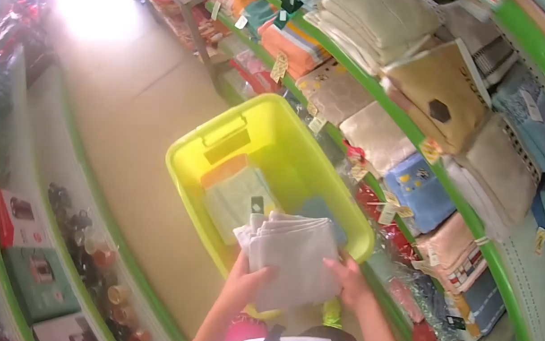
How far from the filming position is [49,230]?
36.52 inches

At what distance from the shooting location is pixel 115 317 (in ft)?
3.541

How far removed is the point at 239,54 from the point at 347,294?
1094 millimetres

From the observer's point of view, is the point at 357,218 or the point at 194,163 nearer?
the point at 357,218

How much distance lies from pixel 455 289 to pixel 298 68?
0.782m

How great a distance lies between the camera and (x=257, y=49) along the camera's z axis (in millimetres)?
925

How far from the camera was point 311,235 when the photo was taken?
56.2 centimetres

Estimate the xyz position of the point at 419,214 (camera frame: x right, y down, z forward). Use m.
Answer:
(0.371, 0.102, 0.611)

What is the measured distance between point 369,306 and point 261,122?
0.669 metres

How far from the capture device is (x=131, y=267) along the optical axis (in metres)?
1.284

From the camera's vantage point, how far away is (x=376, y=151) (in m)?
0.704

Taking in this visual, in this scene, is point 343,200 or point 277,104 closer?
point 343,200

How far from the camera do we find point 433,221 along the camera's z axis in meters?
0.605

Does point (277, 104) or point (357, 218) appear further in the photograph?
point (277, 104)

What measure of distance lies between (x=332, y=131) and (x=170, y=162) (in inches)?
19.06

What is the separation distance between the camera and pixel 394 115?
0.484 m

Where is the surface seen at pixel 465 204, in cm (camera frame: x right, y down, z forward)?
(35.5, 5.1, 41.0)

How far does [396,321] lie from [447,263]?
2.780 ft

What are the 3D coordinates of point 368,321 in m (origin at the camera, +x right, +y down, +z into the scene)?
(0.190, 0.289, 0.450)

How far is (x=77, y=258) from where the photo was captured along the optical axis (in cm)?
113.6

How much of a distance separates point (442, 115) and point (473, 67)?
0.537 feet
